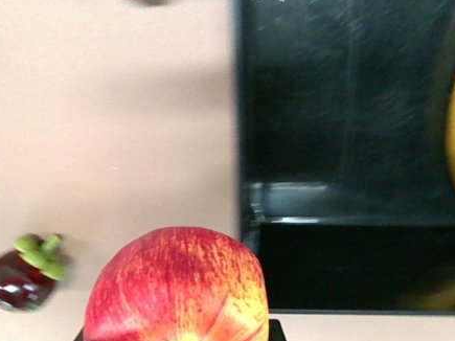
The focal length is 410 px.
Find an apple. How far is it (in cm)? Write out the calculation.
Pixel: (177, 326)
Endpoints: (84, 329), (268, 329)
Size in the image = 268 - 84 = 184 px
True size ≈ 5.9 cm
Distance = focal length × true size / size in the image = 410 × 5.9 / 184 = 13.1 cm
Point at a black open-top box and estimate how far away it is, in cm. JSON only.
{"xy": [356, 19], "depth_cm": 27.6}
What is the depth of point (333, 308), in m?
0.258
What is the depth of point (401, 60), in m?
0.286
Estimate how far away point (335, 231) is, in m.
0.333
